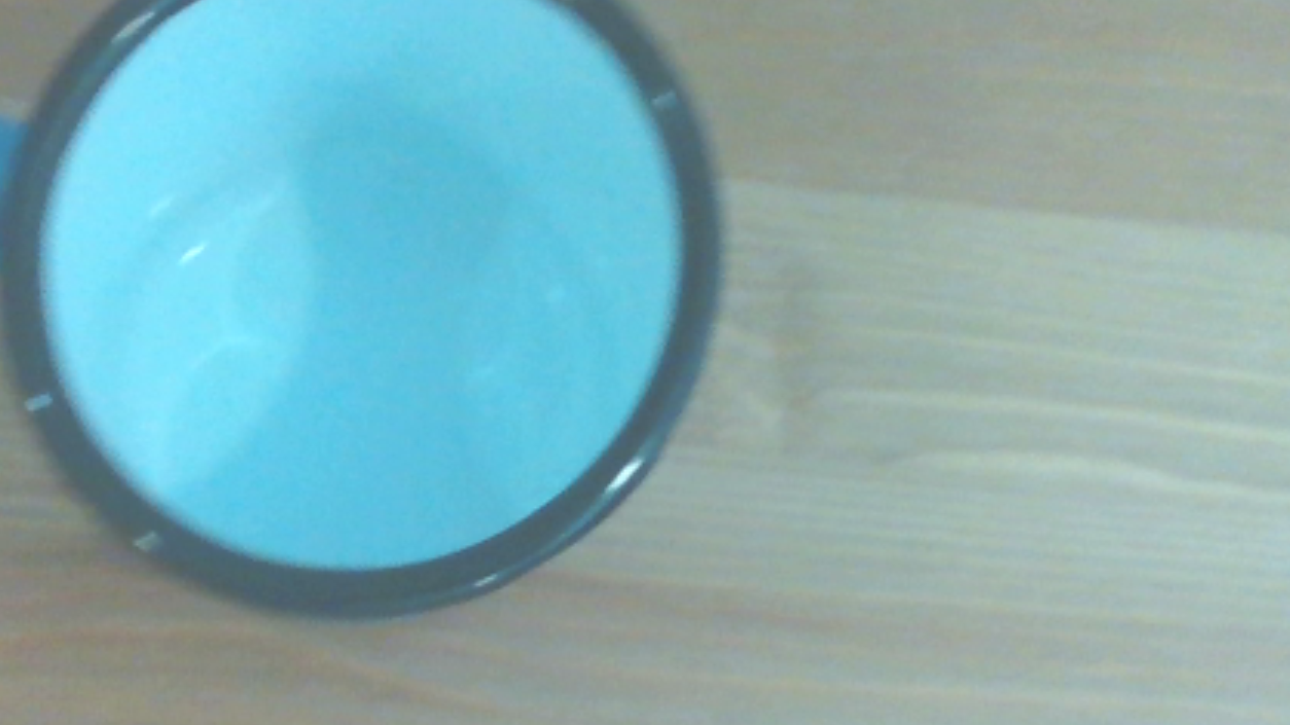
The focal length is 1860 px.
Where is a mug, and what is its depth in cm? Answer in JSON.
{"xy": [350, 236], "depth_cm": 30.9}
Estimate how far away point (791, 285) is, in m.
0.323
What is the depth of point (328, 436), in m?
0.305
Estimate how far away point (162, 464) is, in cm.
29.7
